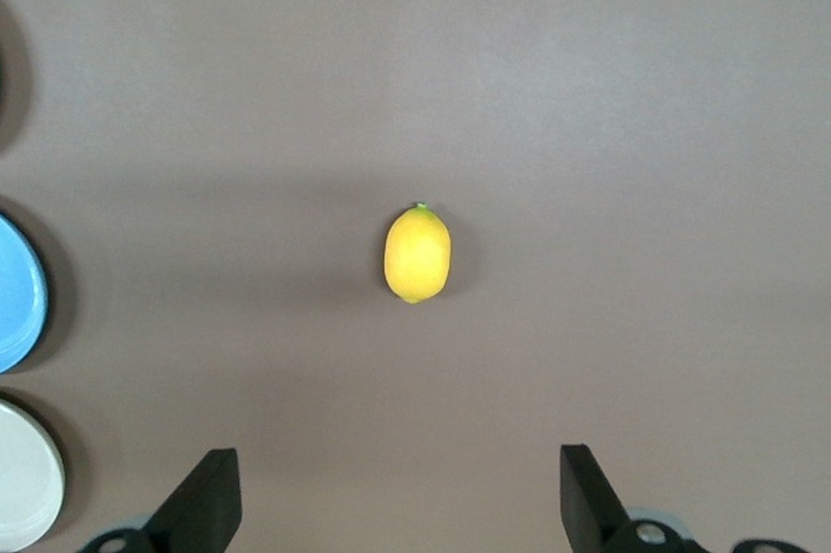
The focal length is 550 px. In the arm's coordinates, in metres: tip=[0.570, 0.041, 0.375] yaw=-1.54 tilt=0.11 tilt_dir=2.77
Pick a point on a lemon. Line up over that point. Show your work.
Lemon: at (416, 252)
Going straight down, the gripper lands at: (436, 245)
Offset right in the image ≈ -0.018 m
Offset up in the image ≈ -0.005 m
Image right, in the arm's axes = (cos(yaw), sin(yaw)) = (cos(-1.54), sin(-1.54)) = (0.031, -1.000)
Image up, in the arm's axes = (-sin(yaw), cos(yaw)) = (1.000, 0.031)
Move = offset right × image right + offset up × image up = -0.018 × (0.031, -1.000) + (-0.005) × (1.000, 0.031) = (-0.006, 0.018) m
New position = tip + move = (0.570, 0.041) + (-0.006, 0.018) = (0.564, 0.059) m
Length of the move = √((-0.006)² + 0.018²) = 0.019 m
Lined up before the move (within 0.02 m)? 0.019 < 0.02, so yes
